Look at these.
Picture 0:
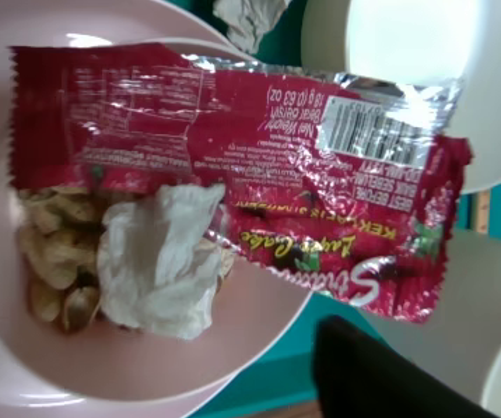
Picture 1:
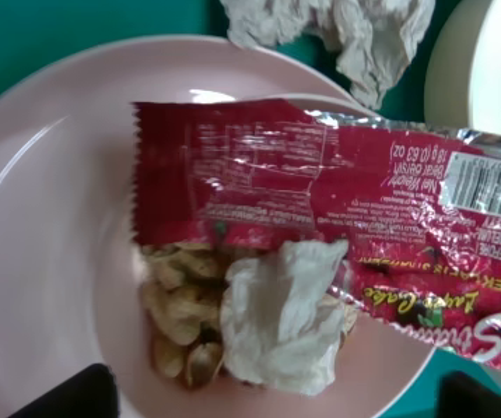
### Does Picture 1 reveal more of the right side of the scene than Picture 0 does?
no

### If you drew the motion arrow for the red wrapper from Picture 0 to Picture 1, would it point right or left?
right

